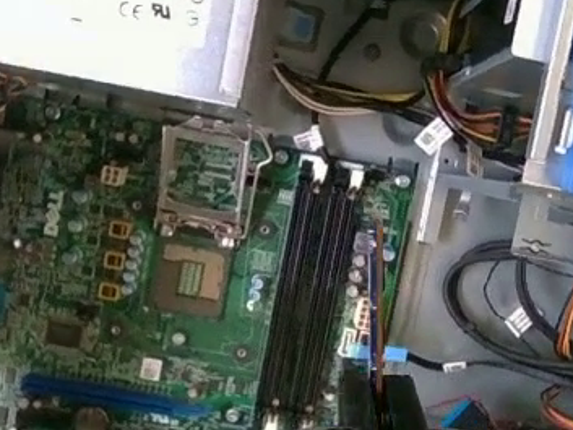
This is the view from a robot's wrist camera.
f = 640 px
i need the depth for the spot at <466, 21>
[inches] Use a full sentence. Seen from the camera, the spot at <466, 21> lies at a depth of 13.1 inches.
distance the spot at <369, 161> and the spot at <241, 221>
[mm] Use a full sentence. The straight-line distance between the spot at <369, 161> and the spot at <241, 221> is 84 millimetres.
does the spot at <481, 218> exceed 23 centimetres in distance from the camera yes
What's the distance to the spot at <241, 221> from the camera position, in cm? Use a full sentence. The spot at <241, 221> has a depth from the camera of 37.2 centimetres.
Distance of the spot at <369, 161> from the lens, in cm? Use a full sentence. The spot at <369, 161> has a depth from the camera of 38.1 centimetres.
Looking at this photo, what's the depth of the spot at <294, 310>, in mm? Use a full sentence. Relative to the camera, the spot at <294, 310> sits at a depth of 375 millimetres.
